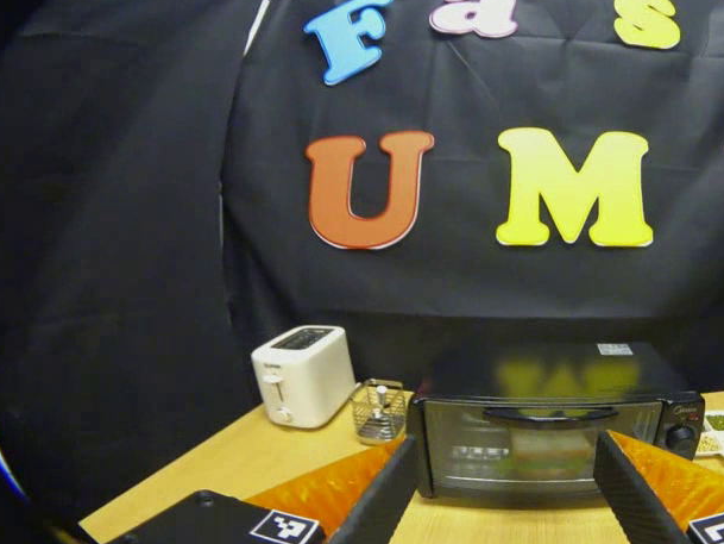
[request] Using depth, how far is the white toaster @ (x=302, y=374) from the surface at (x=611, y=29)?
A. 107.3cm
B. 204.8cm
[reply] A
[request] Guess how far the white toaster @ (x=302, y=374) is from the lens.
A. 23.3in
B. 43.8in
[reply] A
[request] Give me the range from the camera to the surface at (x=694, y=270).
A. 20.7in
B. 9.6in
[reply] A
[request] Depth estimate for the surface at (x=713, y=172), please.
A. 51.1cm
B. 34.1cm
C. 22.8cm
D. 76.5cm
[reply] A
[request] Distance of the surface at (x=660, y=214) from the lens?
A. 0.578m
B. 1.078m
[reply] A
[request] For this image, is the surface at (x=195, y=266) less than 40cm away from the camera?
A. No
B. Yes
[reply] A
